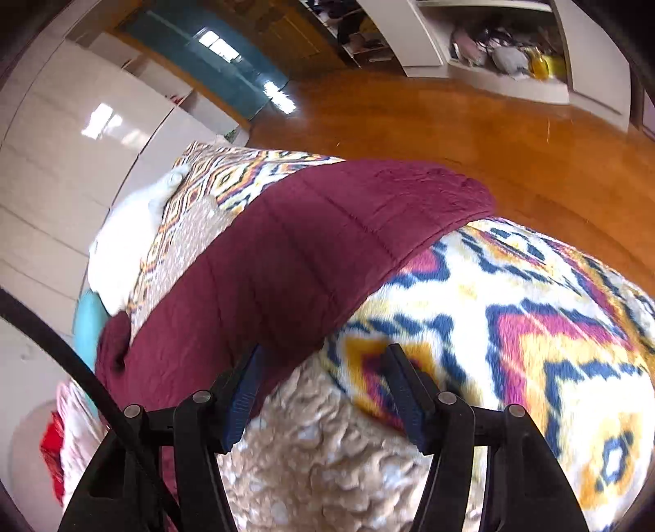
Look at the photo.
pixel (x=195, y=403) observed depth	0.07m
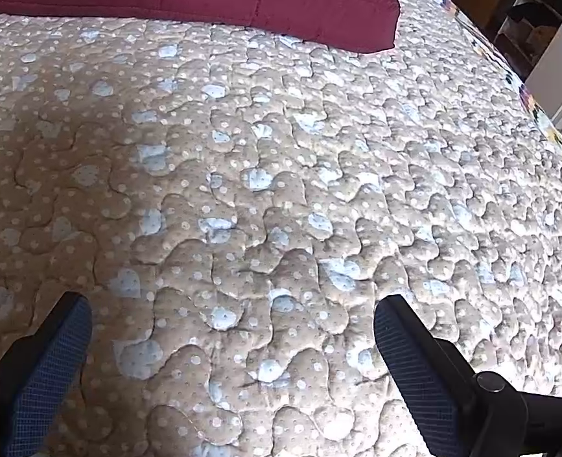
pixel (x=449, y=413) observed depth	0.07m
